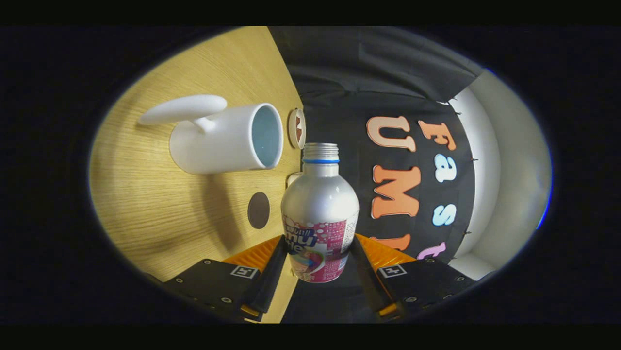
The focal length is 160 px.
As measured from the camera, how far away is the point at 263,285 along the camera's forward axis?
63 mm

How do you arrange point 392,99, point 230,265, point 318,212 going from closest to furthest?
point 230,265 < point 318,212 < point 392,99

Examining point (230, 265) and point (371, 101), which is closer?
point (230, 265)

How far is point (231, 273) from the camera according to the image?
0.061 m

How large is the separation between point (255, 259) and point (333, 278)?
0.089m

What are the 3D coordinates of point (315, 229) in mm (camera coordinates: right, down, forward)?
(0, 42, 107)

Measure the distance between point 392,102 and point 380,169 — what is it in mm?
449

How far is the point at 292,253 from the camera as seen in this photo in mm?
124

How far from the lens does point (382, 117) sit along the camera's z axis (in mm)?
686

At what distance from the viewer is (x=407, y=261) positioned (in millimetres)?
79

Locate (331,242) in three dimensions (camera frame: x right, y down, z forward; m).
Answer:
(0.012, 0.058, 0.112)

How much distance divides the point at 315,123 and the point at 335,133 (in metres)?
0.115

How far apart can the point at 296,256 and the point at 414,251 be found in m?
0.813

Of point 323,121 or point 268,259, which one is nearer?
point 268,259

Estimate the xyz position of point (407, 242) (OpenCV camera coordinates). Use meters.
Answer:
(0.466, 0.375, 0.617)

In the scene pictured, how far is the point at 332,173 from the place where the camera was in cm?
11.9

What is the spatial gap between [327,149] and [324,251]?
0.091 m

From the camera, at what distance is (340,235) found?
0.112 m

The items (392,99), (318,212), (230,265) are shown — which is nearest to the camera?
(230,265)

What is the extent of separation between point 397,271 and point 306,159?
10.9 cm

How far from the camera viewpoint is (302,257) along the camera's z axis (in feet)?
0.391

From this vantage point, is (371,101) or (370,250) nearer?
(370,250)

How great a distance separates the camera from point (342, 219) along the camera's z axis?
0.358 feet
